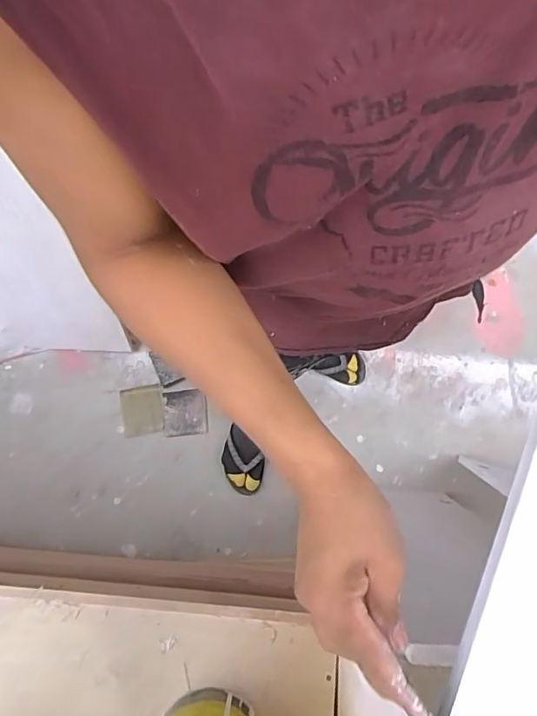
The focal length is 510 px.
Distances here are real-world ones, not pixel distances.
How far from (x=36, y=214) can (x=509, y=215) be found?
983 mm

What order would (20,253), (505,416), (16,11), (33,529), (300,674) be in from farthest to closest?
(505,416) → (33,529) → (20,253) → (300,674) → (16,11)

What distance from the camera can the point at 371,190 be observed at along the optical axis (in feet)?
0.927

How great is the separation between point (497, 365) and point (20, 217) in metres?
1.262

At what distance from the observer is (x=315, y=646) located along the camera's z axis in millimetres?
800

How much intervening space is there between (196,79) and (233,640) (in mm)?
813

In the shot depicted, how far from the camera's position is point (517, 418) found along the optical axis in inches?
54.78

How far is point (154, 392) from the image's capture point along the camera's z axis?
1.387 metres

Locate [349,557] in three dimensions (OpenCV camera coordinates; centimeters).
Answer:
(5.2, 12.7, 32.2)

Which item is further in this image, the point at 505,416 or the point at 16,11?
the point at 505,416

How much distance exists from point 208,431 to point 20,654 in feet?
2.209

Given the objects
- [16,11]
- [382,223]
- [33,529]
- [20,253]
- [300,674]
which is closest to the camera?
[16,11]

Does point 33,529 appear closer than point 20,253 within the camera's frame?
No

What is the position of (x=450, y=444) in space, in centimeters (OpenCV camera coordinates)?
(49.0, 23.3, 136.6)

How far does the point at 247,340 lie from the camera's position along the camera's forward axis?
0.380m

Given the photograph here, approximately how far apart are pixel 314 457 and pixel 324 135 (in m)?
0.208

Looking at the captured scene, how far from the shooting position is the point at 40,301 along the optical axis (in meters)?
1.245

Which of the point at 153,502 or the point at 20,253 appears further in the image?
the point at 153,502

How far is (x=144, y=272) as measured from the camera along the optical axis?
345 mm

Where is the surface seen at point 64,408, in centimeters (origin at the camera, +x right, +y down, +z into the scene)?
(-55.1, 13.8, 137.2)

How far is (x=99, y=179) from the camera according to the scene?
0.936 feet

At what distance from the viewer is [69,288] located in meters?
1.206

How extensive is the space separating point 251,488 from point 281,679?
56.2 cm
